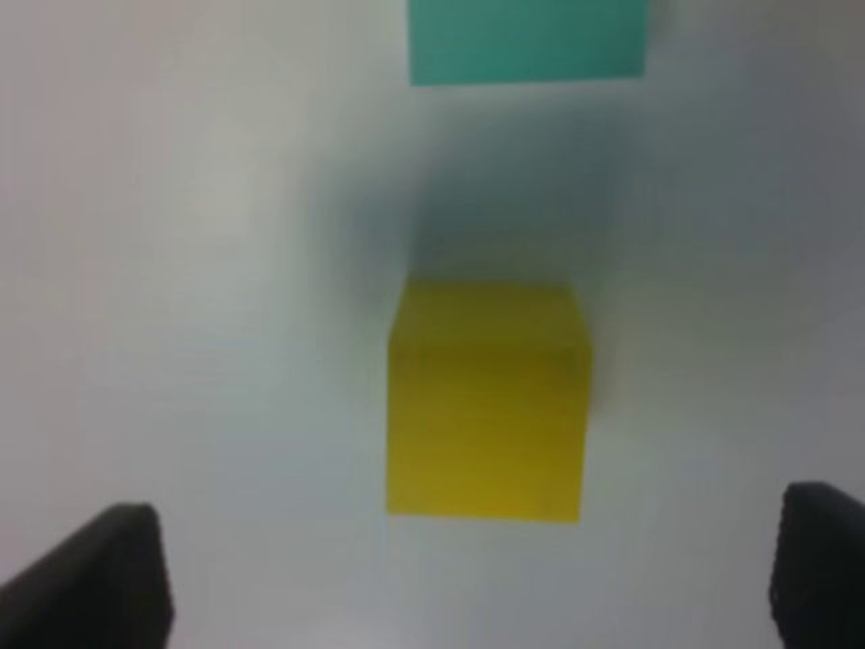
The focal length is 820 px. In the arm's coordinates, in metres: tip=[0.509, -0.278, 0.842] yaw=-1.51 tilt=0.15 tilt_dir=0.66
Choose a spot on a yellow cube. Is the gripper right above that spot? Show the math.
Yellow cube: at (488, 399)
Spot straight below the gripper: (460, 416)
Offset right in the image: about 0.005 m
Offset up in the image: about 0.004 m
Image right, in the arm's axes = (cos(yaw), sin(yaw)) = (cos(-1.51), sin(-1.51)) = (0.061, -0.998)
Image up, in the arm's axes = (-sin(yaw), cos(yaw)) = (0.998, 0.061)
Move = offset right * image right + offset up * image up = 0.005 * (0.061, -0.998) + 0.004 * (0.998, 0.061) = (0.004, -0.005) m
Target = tip + move = (0.509, -0.278) + (0.004, -0.005) = (0.513, -0.283) m
Distance to move = sqrt(0.004^2 + (-0.005)^2) = 0.006 m
Lined up (within 0.02 m)? 0.006 < 0.02, so yes
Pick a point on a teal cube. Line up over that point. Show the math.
Teal cube: at (527, 38)
Spot straight below the gripper: (460, 416)
Offset right in the image: about 0.010 m
Offset up in the image: about 0.071 m
Image right, in the arm's axes = (cos(yaw), sin(yaw)) = (cos(-1.51), sin(-1.51)) = (0.061, -0.998)
Image up, in the arm's axes = (-sin(yaw), cos(yaw)) = (0.998, 0.061)
Move = offset right * image right + offset up * image up = 0.010 * (0.061, -0.998) + 0.071 * (0.998, 0.061) = (0.071, -0.006) m
Target = tip + move = (0.509, -0.278) + (0.071, -0.006) = (0.580, -0.284) m
Distance to move = sqrt(0.071^2 + (-0.006)^2) = 0.071 m
Already lined up (within 0.02 m)? 0.071 >= 0.02, so no
